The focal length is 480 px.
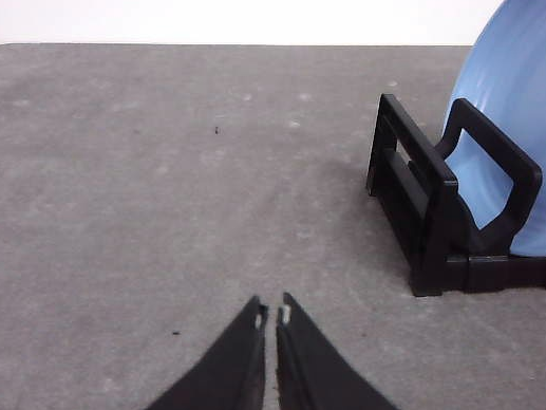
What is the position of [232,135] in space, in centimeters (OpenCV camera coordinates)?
(-3.9, -6.7, 45.9)

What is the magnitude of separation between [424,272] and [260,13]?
20.36 inches

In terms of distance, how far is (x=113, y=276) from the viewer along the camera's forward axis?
29.9 cm

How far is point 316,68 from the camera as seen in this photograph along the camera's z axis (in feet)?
2.037

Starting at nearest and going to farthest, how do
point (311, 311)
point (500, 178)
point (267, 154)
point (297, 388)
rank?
1. point (297, 388)
2. point (311, 311)
3. point (500, 178)
4. point (267, 154)

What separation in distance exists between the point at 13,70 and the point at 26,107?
0.442 ft

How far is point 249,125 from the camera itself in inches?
18.80

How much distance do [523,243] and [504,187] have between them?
0.058 m

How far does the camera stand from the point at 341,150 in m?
0.436

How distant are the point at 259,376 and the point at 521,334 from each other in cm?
22.1

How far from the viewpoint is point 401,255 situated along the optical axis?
0.318 meters

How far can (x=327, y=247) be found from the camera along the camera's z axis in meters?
0.324

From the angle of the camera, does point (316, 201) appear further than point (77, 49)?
No

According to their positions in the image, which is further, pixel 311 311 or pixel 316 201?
pixel 316 201

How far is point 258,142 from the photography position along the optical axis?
0.449 m

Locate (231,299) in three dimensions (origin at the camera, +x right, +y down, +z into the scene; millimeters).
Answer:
(-24, 56, 284)

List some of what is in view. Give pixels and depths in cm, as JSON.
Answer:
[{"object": "blue plate", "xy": [544, 120], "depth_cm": 32.0}, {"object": "black dish rack", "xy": [436, 206], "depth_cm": 25.4}]

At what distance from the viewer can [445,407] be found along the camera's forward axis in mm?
229
